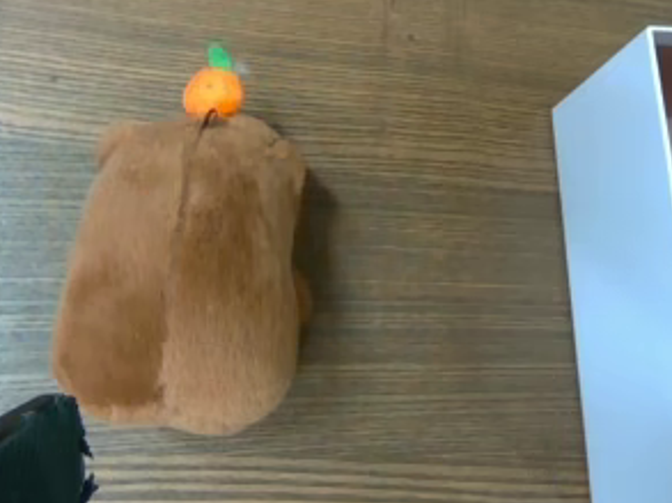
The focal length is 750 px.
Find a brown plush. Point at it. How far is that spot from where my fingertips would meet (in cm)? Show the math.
Where the fingertips would meet: at (437, 433), depth ≈ 9.5 cm
Brown plush: at (184, 302), depth ≈ 21.4 cm
Forward = object depth − fingertip depth = 21.4 − 9.5 = 11.9 cm
Right of the fingertips ≈ -7.4 cm
Down from the fingertips ≈ 0.4 cm
Straight-line distance = √(forward² + right² + down²) = √(11.9² + (-7.4)² + 0.4²) = 14.0 cm
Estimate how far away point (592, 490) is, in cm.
31.4
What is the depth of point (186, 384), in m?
0.22
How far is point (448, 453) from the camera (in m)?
0.31
